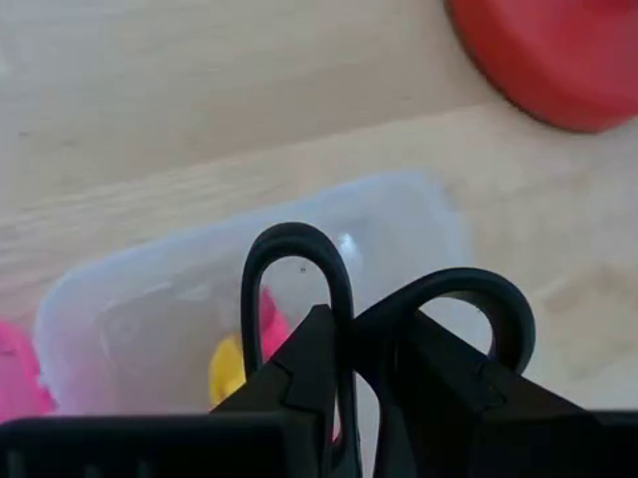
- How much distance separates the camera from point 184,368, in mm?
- ~150 millimeters.
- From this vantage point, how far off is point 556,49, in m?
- ~0.211 meters.
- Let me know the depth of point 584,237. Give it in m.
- ~0.223 meters.
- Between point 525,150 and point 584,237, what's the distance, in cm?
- ~5.5 centimeters.
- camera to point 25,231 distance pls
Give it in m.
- ~0.147 meters.
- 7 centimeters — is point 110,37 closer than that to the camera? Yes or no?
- No.
